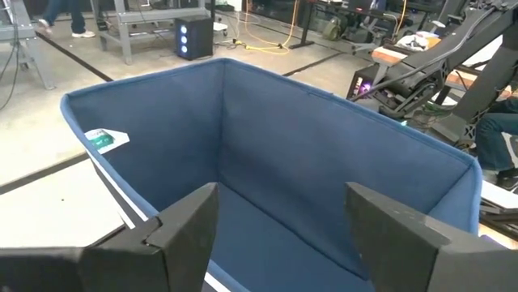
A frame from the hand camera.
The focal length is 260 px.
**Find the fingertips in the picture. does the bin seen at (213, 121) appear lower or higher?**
higher

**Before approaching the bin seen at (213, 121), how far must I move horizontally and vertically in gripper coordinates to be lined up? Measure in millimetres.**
left 96 millimetres, down 59 millimetres

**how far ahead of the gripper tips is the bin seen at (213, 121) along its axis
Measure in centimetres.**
36.0 centimetres

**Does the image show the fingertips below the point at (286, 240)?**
no

